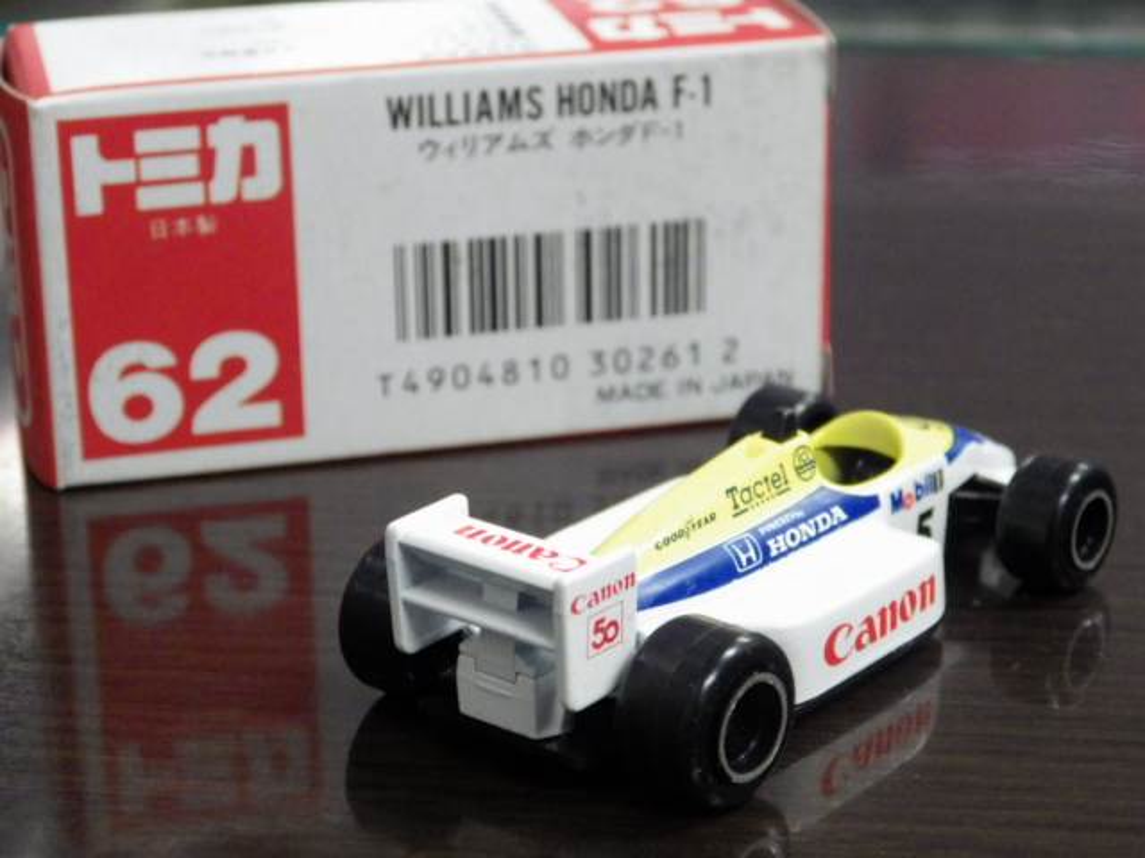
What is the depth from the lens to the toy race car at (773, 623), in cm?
24.2
